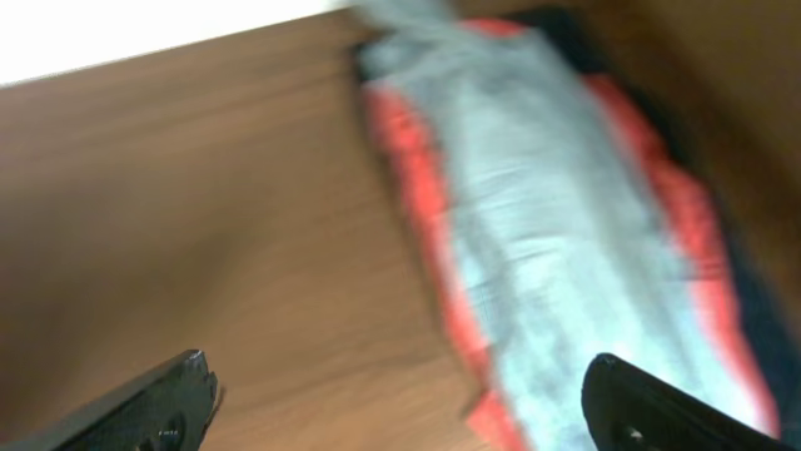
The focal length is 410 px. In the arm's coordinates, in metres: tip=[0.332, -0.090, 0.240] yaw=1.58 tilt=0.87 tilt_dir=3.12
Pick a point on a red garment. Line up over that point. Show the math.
Red garment: pixel (404, 135)
Spot straight below the gripper: (386, 403)
Gap right in the image ≈ 0.013 m
Gap up in the image ≈ 0.234 m
Image right, in the arm's axes = (cos(yaw), sin(yaw)) = (cos(1.58), sin(1.58)) = (-0.009, 1.000)
Image up, in the arm's axes = (-sin(yaw), cos(yaw)) = (-1.000, -0.009)
Move = gap right × image right + gap up × image up = 0.013 × (-0.009, 1.000) + 0.234 × (-1.000, -0.009) = (-0.234, 0.011) m
New position = tip + move = (0.332, -0.090) + (-0.234, 0.011) = (0.098, -0.079) m
Length of the move = √((-0.234)² + 0.011²) = 0.234 m
Lined up to begin with (within 0.02 m)? 0.234 ≥ 0.02, so no
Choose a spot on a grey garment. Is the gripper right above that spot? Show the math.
Grey garment: pixel (571, 264)
Spot straight below the gripper: (386, 403)
Gap right in the image ≈ 0.145 m
Gap up in the image ≈ 0.101 m
Image right, in the arm's axes = (cos(yaw), sin(yaw)) = (cos(1.58), sin(1.58)) = (-0.009, 1.000)
Image up, in the arm's axes = (-sin(yaw), cos(yaw)) = (-1.000, -0.009)
Move = gap right × image right + gap up × image up = 0.145 × (-0.009, 1.000) + 0.101 × (-1.000, -0.009) = (-0.102, 0.144) m
New position = tip + move = (0.332, -0.090) + (-0.102, 0.144) = (0.230, 0.054) m
Length of the move = √((-0.102)² + 0.144²) = 0.176 m
Lined up (within 0.02 m)? 0.176 ≥ 0.02, so no
